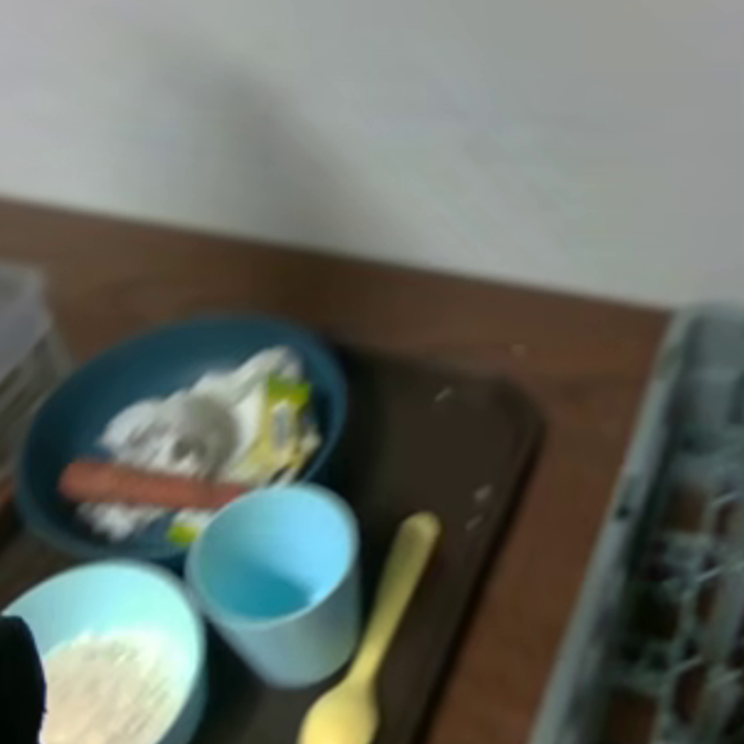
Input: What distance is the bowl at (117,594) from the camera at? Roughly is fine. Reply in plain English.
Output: Depth: 16 inches.
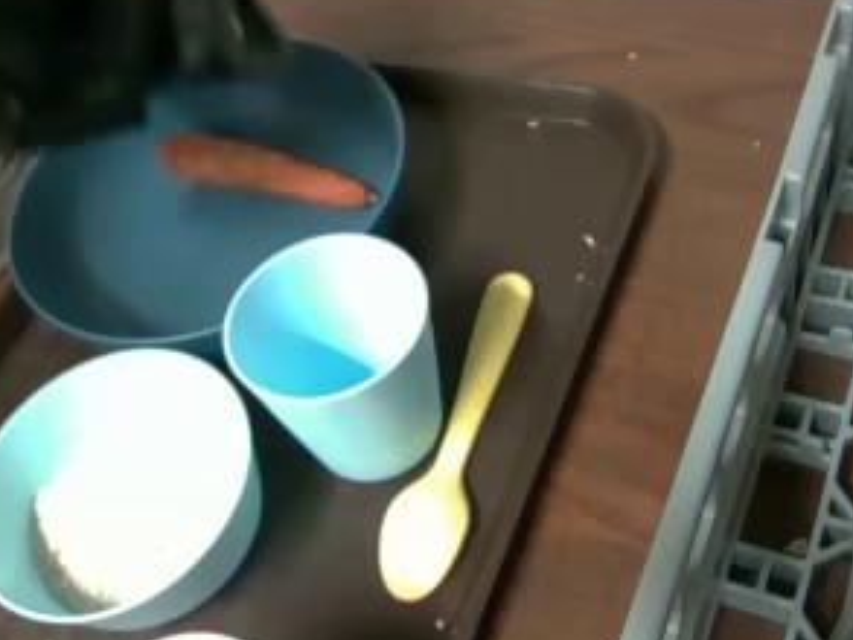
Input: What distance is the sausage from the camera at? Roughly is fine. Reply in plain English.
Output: Depth: 19 inches.
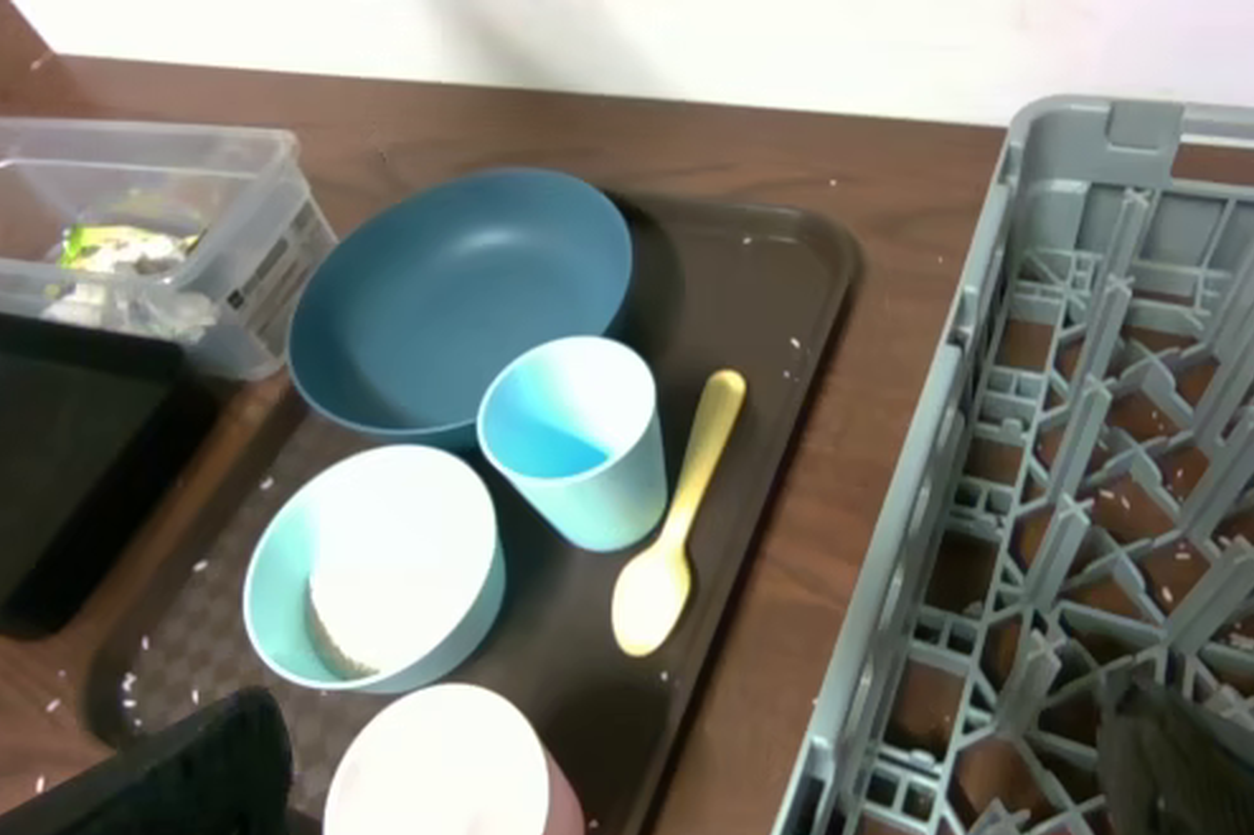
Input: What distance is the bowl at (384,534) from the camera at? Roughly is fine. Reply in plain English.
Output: Depth: 16 inches.
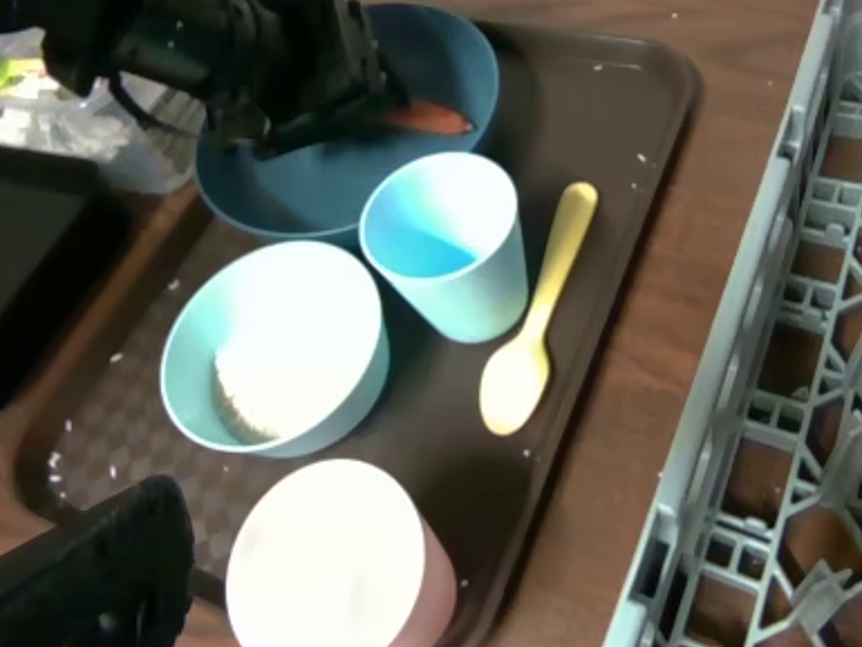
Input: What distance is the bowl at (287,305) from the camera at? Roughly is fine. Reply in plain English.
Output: Depth: 16 inches.
